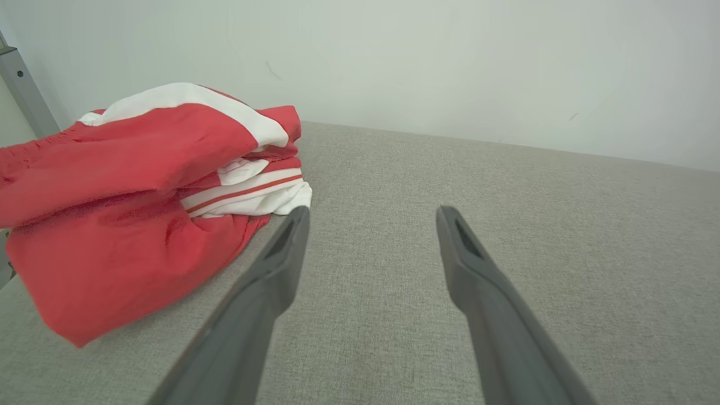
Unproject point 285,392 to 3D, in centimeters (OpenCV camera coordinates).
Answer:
(-4.4, 11.1, 19.4)

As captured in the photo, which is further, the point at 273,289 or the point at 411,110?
the point at 411,110

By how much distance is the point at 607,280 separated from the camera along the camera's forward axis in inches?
9.95

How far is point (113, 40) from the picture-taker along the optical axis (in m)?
0.558

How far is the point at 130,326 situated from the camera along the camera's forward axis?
218 millimetres

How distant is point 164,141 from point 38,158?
9.3cm

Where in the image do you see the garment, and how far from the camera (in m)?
[121, 198], 0.189 m

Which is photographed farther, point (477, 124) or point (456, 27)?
point (477, 124)

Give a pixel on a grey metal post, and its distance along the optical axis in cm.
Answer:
[20,82], 57.0 cm

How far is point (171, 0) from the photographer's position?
506 millimetres

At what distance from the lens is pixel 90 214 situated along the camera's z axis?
0.602 feet

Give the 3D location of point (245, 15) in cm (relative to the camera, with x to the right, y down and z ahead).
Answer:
(-18.9, -30.8, 50.9)

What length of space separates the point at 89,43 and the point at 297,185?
23.20 inches

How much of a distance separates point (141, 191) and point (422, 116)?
19.21 inches

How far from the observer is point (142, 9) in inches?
20.41

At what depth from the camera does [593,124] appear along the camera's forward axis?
1.834 ft

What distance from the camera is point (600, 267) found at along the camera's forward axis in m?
0.262

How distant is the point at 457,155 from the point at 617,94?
0.373 meters

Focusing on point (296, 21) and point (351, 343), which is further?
point (296, 21)
